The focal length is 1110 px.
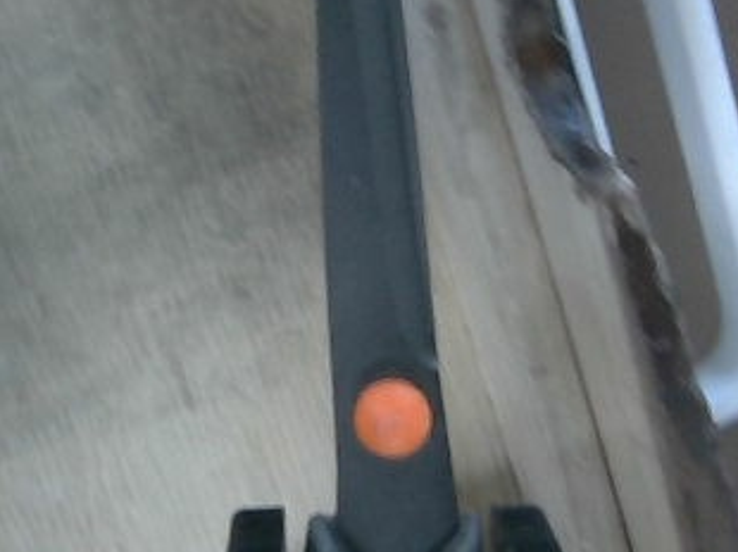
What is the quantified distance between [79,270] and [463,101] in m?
0.088

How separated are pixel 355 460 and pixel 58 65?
0.388 feet

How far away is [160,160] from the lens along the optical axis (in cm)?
23.1

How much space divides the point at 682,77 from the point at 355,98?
10.0 cm

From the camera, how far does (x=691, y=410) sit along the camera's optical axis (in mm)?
199

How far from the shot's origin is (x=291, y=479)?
0.253 meters

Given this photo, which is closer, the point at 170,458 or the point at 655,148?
the point at 170,458

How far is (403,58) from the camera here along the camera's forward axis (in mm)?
151

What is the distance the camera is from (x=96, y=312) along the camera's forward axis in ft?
0.770

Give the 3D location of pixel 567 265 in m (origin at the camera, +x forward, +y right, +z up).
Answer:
(0.207, 0.036, 0.002)

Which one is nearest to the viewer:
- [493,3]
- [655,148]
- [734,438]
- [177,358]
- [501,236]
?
[493,3]

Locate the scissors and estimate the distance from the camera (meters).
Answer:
[370, 315], 0.145 meters

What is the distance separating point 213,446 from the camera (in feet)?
0.812

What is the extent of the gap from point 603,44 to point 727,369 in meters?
0.151

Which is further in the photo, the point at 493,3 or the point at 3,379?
the point at 3,379

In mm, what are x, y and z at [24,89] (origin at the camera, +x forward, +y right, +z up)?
(221, -71, 38)

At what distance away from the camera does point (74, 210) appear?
229 mm

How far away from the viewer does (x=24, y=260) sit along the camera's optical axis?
22.9cm
